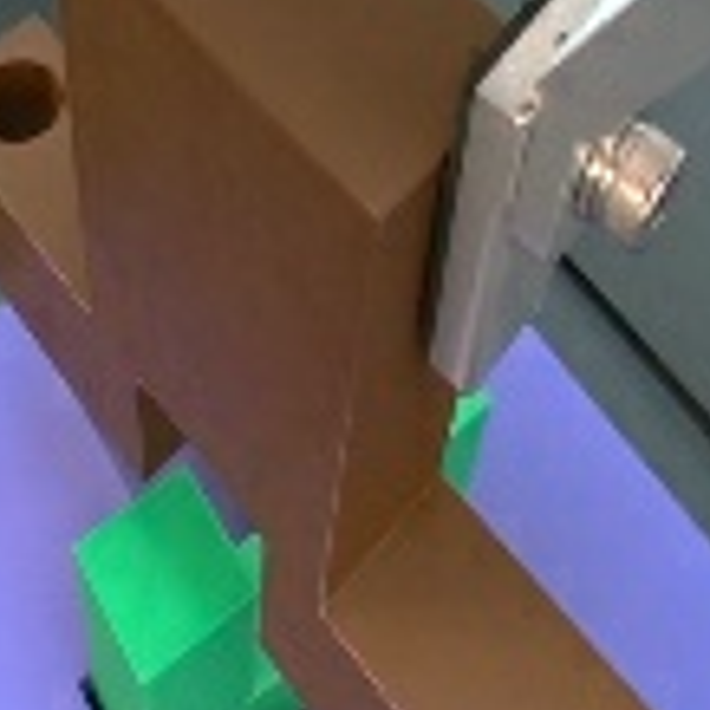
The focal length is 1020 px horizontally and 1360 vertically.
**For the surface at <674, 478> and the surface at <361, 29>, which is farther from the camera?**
the surface at <674, 478>

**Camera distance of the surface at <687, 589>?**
298 mm

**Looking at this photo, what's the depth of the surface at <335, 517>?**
143 mm

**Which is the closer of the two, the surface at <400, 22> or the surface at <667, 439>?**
the surface at <400, 22>

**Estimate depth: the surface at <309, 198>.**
114 mm

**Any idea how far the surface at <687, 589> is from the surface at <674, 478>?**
89 mm

